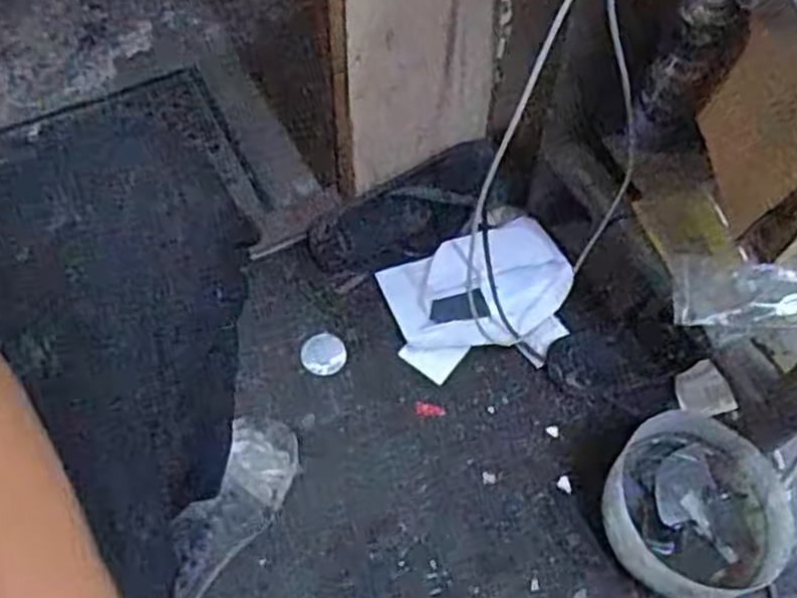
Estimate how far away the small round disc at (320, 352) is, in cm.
87.2
